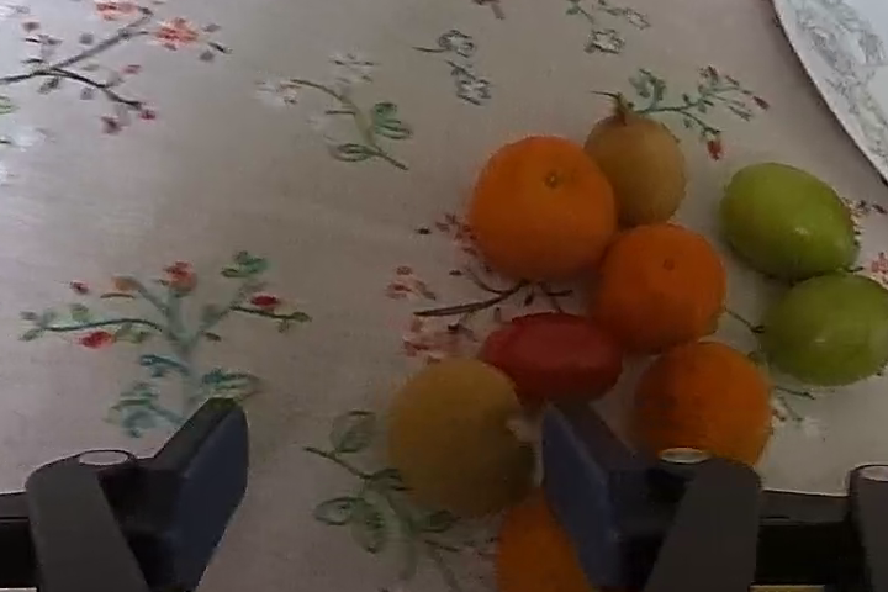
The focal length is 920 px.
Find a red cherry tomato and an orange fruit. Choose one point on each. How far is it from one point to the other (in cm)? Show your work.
Red cherry tomato: pixel (548, 353), depth ~ 18.7 cm
Orange fruit: pixel (540, 202), depth ~ 19.9 cm
Gap across the image ~ 3.1 cm
Depth gap = 19.9 - 18.7 = 1.2 cm
Total distance = sqrt(gap across the image**2 + depth gap**2) = sqrt(3.1**2 + 1.2**2) = 3.3 cm
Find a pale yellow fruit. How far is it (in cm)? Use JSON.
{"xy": [637, 152], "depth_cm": 21.6}
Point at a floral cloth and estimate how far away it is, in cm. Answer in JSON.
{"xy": [116, 114], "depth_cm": 21.6}
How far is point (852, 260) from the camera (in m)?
0.235
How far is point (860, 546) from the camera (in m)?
0.078
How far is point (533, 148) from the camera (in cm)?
20.5
